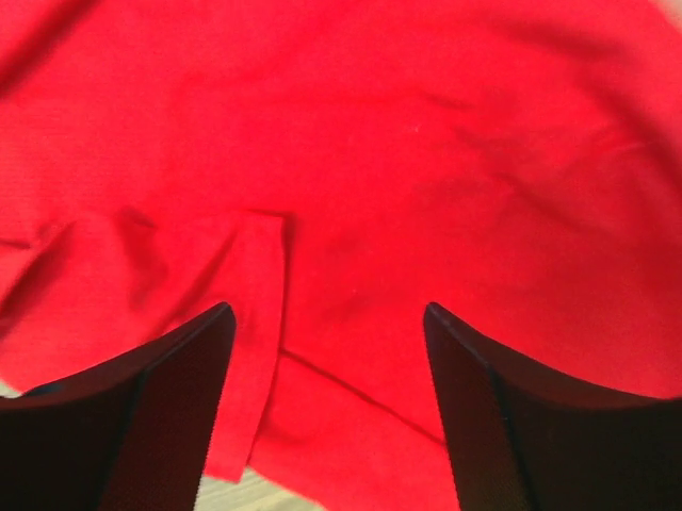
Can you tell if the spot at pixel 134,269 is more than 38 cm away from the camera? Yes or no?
no
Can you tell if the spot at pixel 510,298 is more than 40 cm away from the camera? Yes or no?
no
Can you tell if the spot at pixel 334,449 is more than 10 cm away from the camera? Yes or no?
yes
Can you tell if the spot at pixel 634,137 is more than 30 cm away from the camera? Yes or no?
no
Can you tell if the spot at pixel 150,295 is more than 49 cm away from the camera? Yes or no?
no
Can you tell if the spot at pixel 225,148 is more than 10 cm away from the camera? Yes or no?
yes
